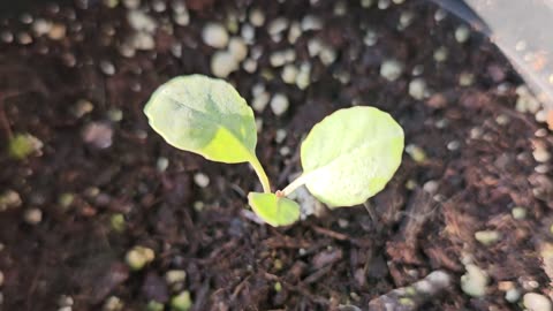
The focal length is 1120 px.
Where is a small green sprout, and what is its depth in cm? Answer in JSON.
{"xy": [324, 151], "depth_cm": 15.5}
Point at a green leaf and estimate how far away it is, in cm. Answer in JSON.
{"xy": [205, 120], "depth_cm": 14.9}
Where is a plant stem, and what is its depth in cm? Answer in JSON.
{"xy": [260, 174], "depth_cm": 16.0}
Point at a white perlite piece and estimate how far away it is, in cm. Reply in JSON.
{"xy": [474, 281], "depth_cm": 17.8}
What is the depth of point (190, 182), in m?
0.19
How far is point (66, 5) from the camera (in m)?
0.18
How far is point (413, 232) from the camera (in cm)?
18.5
